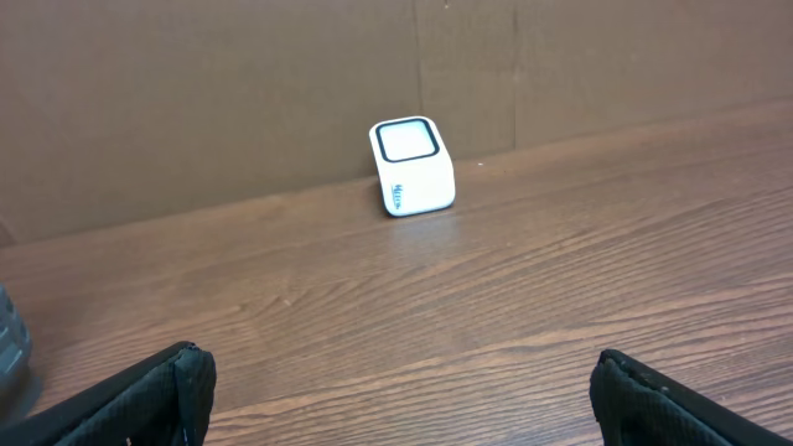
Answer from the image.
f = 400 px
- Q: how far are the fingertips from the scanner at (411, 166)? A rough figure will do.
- Distance is 0.41 metres.
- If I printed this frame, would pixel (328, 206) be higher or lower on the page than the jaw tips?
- In the frame, pixel (328, 206) appears higher than the jaw tips.
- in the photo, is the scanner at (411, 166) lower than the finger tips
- No.
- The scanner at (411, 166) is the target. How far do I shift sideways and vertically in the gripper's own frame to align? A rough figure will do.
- You'd move 0.02 metres right and 0.08 metres down.
